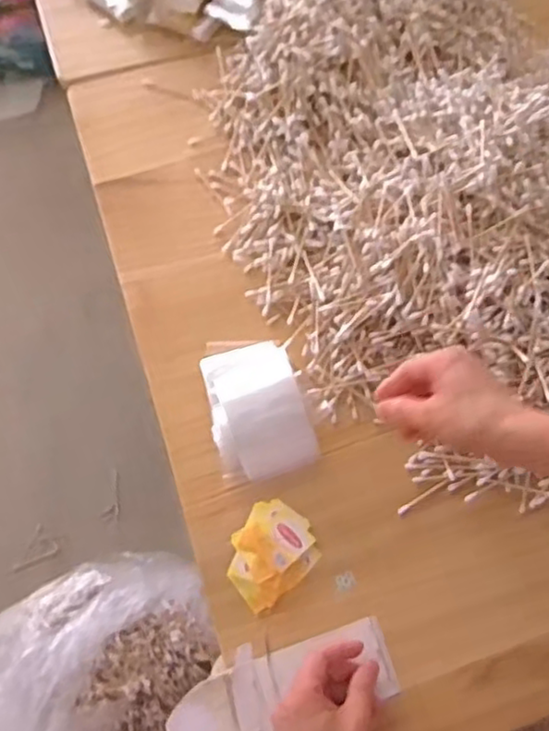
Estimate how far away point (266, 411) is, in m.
0.558
